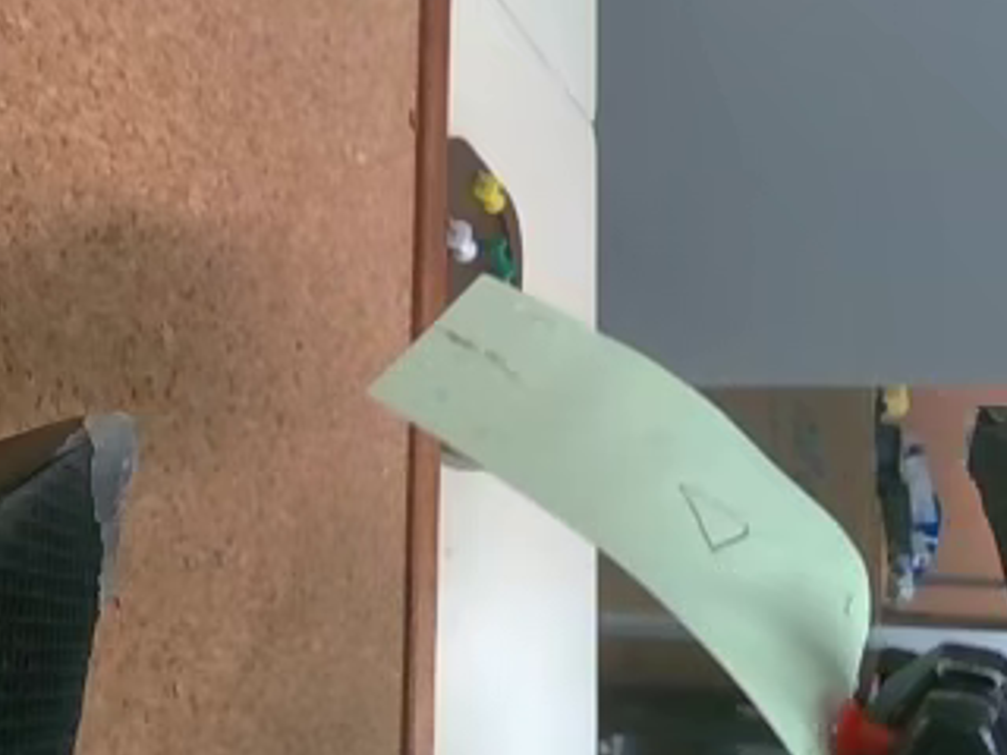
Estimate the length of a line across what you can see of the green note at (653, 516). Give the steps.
Physical size ≈ 6.6 cm
Edge pixels: (465, 288), (829, 730)
Size in the image = sqrt((829 - 465)^2 + (730 - 288)^2) = 573 px
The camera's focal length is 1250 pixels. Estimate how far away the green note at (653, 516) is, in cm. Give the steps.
Distance from the camera = focal length * physical size / size in the image = 1250 * 6.6 / 573 = 14.4 cm
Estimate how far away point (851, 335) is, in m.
0.702
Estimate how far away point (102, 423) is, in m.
0.100
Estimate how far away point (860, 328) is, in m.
0.701
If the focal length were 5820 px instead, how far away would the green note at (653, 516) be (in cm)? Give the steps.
Distance from the camera = focal length * physical size / size in the image = 5820 * 6.6 / 573 = 67.0 cm
